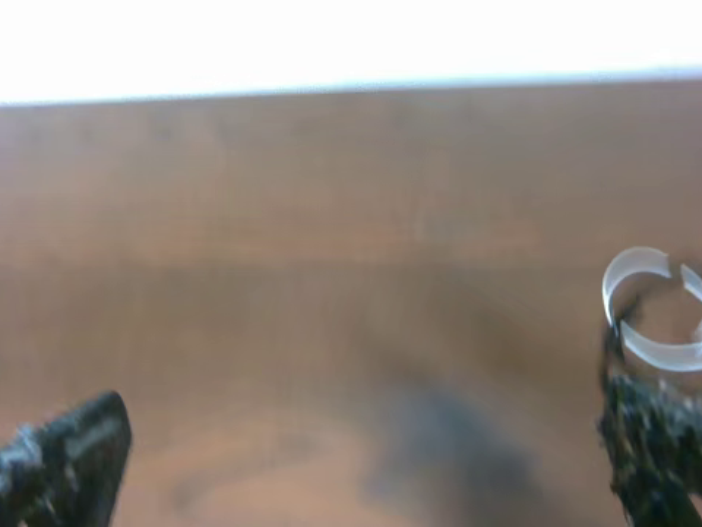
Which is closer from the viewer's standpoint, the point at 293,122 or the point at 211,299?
the point at 211,299

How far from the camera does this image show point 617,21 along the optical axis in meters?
0.62

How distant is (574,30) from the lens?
0.63 meters

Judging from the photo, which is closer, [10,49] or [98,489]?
[98,489]

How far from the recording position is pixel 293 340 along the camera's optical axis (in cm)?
41.7

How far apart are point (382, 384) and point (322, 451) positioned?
0.07 m

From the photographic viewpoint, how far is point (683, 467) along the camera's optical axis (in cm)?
6.9

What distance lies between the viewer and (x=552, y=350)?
1.293 ft

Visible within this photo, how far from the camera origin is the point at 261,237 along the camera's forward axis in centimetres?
50.3

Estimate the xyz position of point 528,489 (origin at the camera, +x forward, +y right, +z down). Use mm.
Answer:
(325, 122, 155)

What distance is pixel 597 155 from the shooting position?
1.837ft

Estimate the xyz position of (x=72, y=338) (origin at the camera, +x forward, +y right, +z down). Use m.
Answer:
(0.431, -0.254, 0.069)

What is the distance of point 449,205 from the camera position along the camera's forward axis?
0.52 metres

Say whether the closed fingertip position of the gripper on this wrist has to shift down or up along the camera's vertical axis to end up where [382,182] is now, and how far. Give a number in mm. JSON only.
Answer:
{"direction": "up", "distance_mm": 128}

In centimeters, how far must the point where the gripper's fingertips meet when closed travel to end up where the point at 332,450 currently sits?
27.7

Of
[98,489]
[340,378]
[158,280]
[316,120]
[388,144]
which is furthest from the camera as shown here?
[316,120]

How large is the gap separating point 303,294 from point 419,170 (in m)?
0.22

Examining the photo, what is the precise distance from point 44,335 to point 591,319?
49.3 cm

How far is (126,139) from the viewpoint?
2.110 feet

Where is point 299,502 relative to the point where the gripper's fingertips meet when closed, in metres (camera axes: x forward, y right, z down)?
(0.234, -0.036, 0.132)

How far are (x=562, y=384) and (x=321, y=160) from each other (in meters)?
0.37

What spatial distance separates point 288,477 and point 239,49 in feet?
1.89

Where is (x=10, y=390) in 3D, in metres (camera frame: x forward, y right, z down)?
(0.401, -0.289, 0.108)

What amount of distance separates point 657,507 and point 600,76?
743 mm

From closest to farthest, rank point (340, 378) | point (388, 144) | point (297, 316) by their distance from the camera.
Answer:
point (340, 378), point (297, 316), point (388, 144)

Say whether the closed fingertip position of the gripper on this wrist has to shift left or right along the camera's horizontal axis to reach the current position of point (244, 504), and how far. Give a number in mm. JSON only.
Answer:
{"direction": "left", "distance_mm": 74}

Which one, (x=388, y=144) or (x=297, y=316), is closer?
(x=297, y=316)
